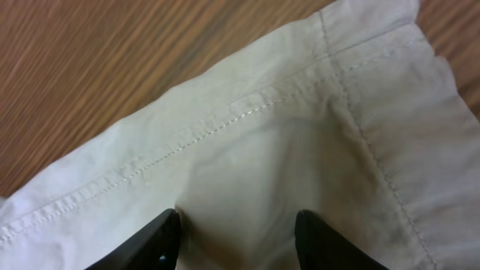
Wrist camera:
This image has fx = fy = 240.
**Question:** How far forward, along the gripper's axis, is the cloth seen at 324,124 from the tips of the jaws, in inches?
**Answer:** 0.6

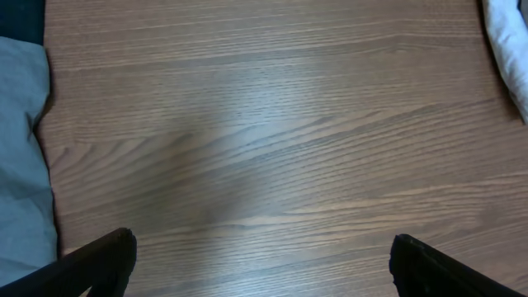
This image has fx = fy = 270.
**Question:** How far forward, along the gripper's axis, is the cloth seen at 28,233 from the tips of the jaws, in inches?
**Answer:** 5.8

